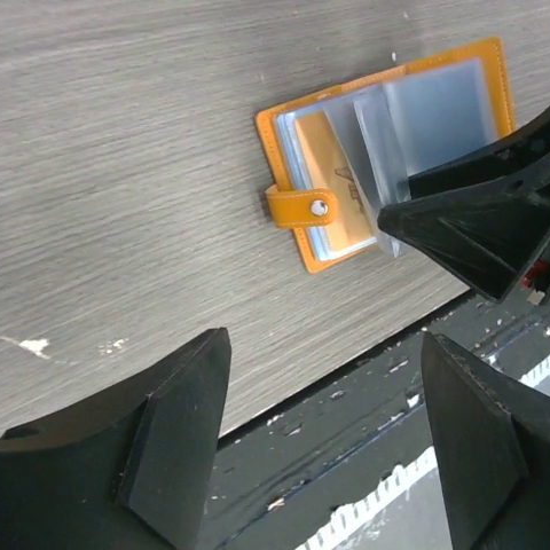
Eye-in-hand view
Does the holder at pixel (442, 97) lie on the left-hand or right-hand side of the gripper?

right

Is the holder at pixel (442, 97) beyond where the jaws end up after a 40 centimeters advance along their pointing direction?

no

